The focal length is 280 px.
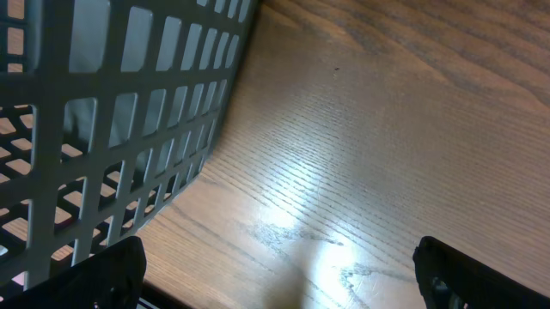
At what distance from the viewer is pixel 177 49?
14.3 centimetres

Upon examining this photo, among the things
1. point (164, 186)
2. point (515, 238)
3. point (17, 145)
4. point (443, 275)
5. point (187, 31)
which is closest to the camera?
point (443, 275)

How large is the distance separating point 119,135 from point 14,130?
11.3 cm

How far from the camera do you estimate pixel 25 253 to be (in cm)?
10.6

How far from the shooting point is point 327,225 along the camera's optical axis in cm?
29.3

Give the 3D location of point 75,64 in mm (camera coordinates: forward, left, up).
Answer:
(297, 217, 97)

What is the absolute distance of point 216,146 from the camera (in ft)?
1.01

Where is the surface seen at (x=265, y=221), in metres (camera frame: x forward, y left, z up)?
(0.315, 0.013, -0.075)

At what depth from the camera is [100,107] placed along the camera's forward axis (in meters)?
0.11

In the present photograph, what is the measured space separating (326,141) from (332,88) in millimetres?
50

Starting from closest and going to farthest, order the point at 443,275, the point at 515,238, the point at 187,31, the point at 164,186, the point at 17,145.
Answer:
the point at 443,275 → the point at 187,31 → the point at 164,186 → the point at 515,238 → the point at 17,145

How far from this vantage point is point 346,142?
26.6 centimetres

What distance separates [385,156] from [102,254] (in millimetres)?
236

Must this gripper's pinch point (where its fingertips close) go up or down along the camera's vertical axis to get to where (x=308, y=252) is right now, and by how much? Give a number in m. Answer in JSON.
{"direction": "down", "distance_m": 0.075}

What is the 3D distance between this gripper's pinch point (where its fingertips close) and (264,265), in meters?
0.26

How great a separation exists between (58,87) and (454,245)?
31.3cm

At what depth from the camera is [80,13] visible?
0.913 feet

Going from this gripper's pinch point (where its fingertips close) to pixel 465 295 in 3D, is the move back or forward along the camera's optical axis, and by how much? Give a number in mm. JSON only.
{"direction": "back", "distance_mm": 28}

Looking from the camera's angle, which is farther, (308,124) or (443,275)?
(308,124)

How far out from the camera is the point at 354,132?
0.858ft

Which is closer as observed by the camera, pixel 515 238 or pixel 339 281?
pixel 515 238

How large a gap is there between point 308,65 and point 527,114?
7.14 inches

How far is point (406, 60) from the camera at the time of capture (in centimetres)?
23.4

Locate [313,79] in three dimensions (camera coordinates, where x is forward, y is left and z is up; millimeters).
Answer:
(260, -34, 70)

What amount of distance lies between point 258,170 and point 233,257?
121 mm

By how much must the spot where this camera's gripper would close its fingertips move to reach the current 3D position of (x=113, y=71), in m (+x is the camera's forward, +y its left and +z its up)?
(0.012, 0.063, 0.066)

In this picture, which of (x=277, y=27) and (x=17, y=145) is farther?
(x=17, y=145)
